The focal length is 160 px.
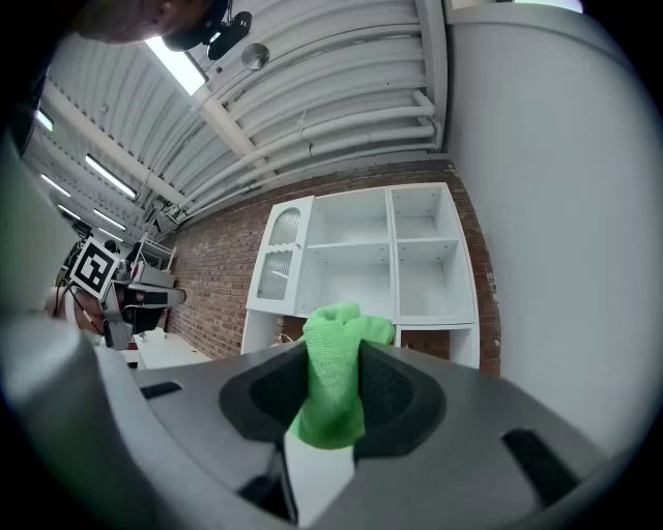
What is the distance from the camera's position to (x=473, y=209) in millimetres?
836

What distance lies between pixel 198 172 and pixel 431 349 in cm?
331.6

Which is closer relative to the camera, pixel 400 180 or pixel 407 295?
pixel 407 295

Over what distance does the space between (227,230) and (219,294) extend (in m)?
0.820

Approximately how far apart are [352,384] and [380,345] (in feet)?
0.114

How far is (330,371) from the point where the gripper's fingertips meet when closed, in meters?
0.023

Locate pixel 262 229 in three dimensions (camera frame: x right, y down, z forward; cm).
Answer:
(-69.0, -34.3, 142.8)

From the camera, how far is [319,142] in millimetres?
1151

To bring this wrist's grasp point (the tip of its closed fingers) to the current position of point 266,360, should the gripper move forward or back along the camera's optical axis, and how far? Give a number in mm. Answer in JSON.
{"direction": "back", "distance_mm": 38}

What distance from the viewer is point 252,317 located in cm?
74.8

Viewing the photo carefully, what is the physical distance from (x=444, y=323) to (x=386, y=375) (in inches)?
21.50

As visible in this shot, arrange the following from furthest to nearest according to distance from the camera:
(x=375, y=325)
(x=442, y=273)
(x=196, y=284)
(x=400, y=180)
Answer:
1. (x=196, y=284)
2. (x=400, y=180)
3. (x=442, y=273)
4. (x=375, y=325)

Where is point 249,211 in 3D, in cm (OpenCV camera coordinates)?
(-98.6, -61.8, 165.1)

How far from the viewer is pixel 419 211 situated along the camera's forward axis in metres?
0.830

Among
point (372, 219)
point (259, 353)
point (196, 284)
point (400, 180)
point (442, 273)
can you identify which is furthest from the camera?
point (196, 284)

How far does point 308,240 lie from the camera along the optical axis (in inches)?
30.69

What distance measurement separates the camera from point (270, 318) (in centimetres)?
88.6

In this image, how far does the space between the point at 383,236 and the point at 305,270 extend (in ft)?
1.648

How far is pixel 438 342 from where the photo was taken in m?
0.670

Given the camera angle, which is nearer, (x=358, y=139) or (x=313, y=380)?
(x=313, y=380)

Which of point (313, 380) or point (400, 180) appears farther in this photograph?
point (400, 180)

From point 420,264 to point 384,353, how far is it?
0.830 metres

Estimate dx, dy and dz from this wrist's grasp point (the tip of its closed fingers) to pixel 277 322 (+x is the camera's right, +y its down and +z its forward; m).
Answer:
(-0.382, 0.347, 0.902)

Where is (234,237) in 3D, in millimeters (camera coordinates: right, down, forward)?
(-1102, -300, 1564)

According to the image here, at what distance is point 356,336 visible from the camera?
10.2 centimetres

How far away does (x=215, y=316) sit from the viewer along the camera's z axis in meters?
1.247

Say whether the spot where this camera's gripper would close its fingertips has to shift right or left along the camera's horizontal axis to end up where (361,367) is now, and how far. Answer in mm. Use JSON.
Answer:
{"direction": "right", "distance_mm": 26}
